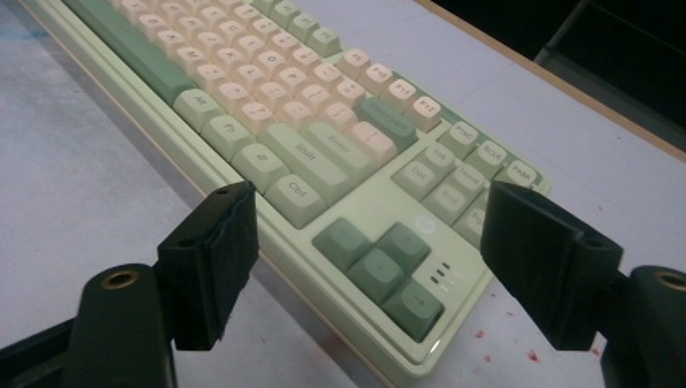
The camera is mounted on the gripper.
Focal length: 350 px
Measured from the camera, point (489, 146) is 197 millimetres away.
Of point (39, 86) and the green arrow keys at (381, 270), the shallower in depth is the green arrow keys at (381, 270).
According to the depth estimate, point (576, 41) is 1364 millimetres from the camera.
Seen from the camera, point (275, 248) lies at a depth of 146 millimetres.
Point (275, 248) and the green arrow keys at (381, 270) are 44 millimetres apart.
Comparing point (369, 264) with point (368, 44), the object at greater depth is point (368, 44).
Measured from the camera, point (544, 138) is 305 millimetres away.
